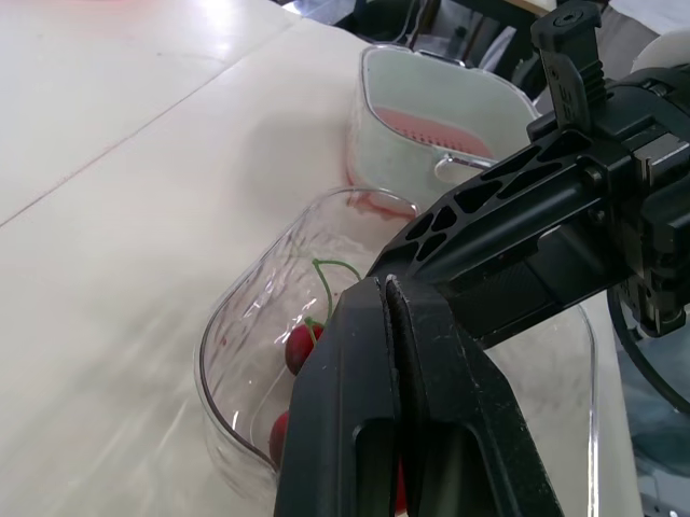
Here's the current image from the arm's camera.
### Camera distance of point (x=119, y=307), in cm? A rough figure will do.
Its depth is about 22 centimeters.

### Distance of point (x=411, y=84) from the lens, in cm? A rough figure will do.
40 centimeters from the camera.

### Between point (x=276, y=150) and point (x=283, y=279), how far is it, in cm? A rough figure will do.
Just about 14 centimeters.

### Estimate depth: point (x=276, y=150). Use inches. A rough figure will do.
14 inches, roughly.

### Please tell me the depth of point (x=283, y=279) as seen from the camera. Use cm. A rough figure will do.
It's about 25 centimeters away.

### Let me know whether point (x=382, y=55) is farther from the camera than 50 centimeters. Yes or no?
No.

